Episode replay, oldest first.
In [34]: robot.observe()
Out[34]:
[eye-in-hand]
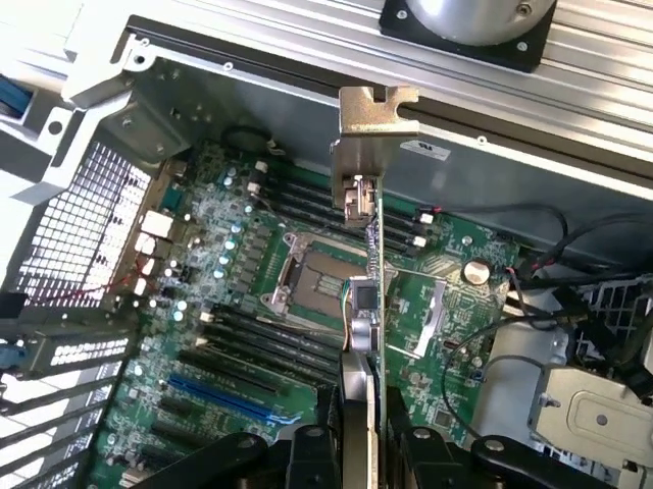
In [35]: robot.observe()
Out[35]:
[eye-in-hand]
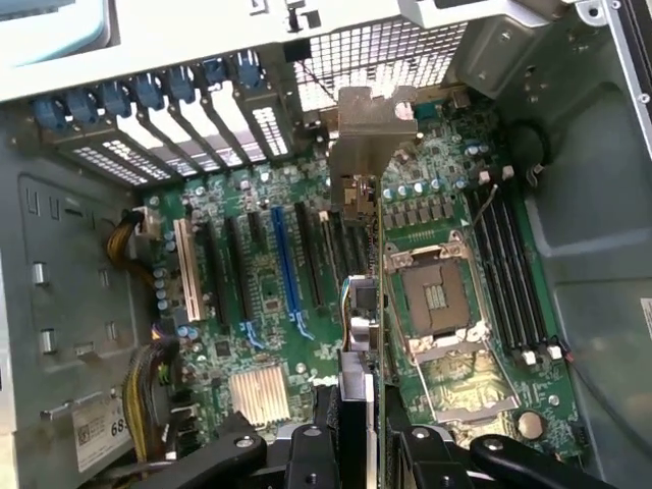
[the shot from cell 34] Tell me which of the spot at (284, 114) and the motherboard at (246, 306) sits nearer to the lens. The spot at (284, 114).
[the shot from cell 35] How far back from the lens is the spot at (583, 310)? 286 millimeters.
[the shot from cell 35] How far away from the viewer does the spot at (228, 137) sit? 290 millimeters.
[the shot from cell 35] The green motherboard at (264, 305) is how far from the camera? 339 millimeters.
